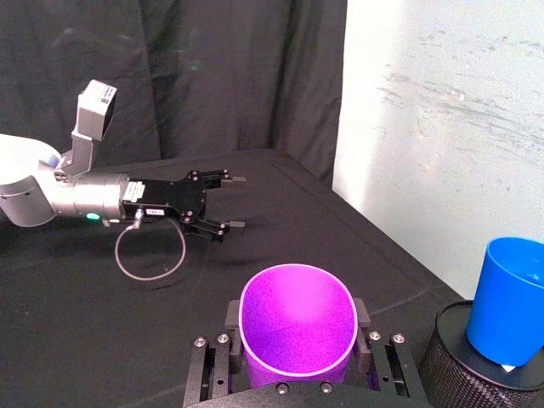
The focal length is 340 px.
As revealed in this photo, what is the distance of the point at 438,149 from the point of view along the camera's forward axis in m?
0.77

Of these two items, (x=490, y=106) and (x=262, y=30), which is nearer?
(x=490, y=106)

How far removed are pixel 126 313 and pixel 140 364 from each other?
0.254 feet

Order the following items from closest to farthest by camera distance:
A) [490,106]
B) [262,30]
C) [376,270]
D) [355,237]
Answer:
[376,270] < [355,237] < [490,106] < [262,30]

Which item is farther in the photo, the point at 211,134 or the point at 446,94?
the point at 211,134

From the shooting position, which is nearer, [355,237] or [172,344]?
[172,344]

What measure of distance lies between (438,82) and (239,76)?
1.500ft

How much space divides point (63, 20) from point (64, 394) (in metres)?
0.65

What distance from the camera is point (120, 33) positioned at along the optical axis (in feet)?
2.21

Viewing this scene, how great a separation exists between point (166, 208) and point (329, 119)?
0.62m

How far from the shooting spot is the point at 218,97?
811 millimetres

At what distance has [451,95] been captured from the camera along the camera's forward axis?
717mm

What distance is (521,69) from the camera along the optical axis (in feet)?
1.90

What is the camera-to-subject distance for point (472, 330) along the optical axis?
26.2cm

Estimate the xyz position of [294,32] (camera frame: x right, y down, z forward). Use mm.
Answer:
(58, -432, 836)

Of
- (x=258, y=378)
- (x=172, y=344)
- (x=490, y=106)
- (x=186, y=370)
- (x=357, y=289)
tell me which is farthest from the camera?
(x=490, y=106)

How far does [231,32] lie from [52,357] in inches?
27.58

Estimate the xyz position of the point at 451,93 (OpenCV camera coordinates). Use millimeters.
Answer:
(389, -239, 716)

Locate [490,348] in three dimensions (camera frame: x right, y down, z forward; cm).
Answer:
(16.5, 10.9, 25.0)

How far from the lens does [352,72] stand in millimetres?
1036

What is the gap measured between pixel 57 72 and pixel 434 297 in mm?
785

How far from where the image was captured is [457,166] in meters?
0.73

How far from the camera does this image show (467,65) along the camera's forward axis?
2.199ft
